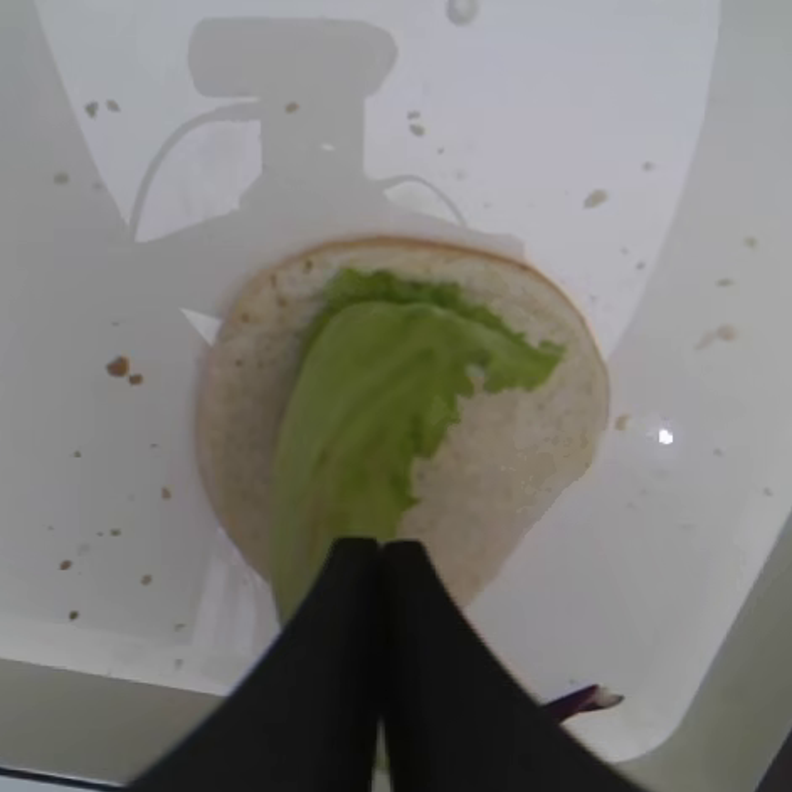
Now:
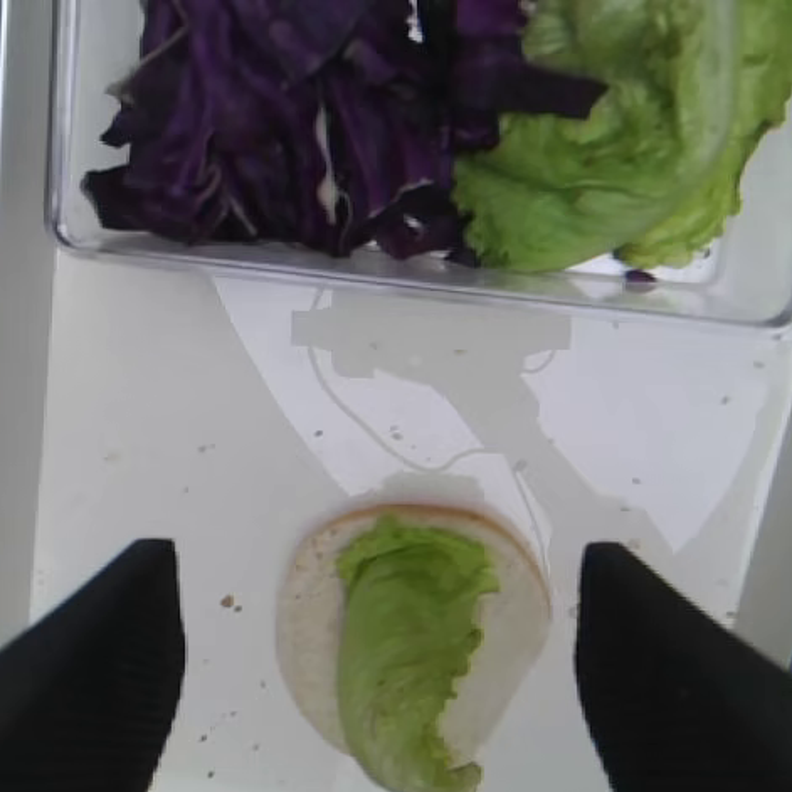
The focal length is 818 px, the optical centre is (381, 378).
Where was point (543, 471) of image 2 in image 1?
[628, 210]
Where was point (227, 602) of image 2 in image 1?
[118, 369]
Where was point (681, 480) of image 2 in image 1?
out of view
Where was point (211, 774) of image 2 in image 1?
[73, 615]
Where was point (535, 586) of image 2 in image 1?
[593, 375]
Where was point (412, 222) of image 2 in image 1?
out of view
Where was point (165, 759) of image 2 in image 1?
[4, 591]
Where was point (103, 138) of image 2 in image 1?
out of view
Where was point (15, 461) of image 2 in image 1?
out of view
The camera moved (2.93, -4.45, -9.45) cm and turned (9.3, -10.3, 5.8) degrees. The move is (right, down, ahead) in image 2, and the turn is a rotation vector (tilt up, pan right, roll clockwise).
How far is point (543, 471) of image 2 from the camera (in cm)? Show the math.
Match in image 1: (628, 210)
Lens distortion: small
With the camera's turn undone = (628, 210) rotated by (-9.3, 10.3, -5.8) degrees = (779, 305)
Parallax in x = 779 - 543 = 236 px
Pixels from centre = 779 - 381 = 398 px
Depth = (focal length × move right - pixels from centre × move ahead) / parallax = (818 × 2.93 - 398 × (-9.45)) / 236 = (2396.74 - (-3761.1)) / 236 = 6157.84 / 236 = 26.1 cm
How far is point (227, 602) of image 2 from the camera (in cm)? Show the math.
Match in image 1: (118, 369)
Lens distortion: small
With the camera's turn undone = (118, 369) rotated by (-9.3, 10.3, -5.8) degrees = (278, 519)
Parallax in y = 519 - 602 = -83 px
Pixels from centre = 519 - 378 = 141 px
Depth = (focal length × move down - pixels from centre × move ahead) / parallax = (818 × (-4.45) - 141 × (-9.45)) / (-83) = (-3640.1 - (-1332.45)) / (-83) = -2307.65 / (-83) = 27.8 cm
